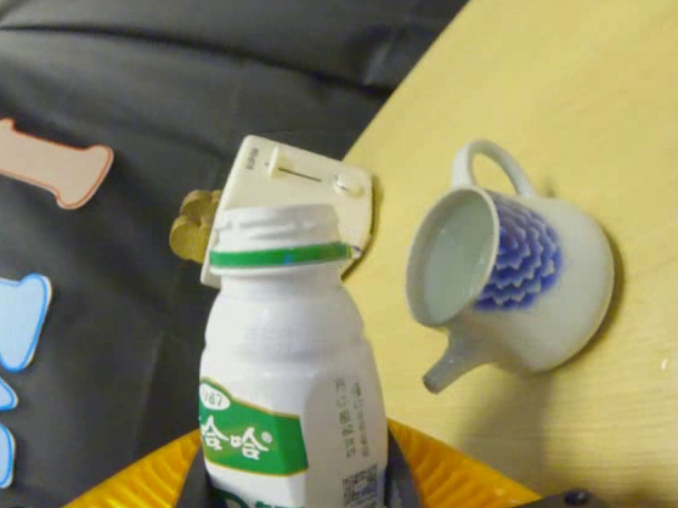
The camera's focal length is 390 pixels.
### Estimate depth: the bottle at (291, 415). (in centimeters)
About 8 cm.

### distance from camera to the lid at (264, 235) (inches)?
About 4 in.

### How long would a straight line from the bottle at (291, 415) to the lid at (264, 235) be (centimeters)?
About 5 cm.

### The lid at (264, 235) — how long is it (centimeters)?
About 3 cm.

